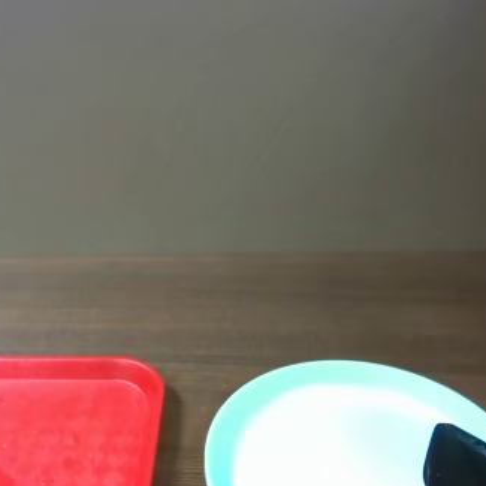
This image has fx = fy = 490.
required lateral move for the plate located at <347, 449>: Right
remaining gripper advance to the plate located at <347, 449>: 17.3 cm
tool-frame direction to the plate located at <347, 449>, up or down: Down
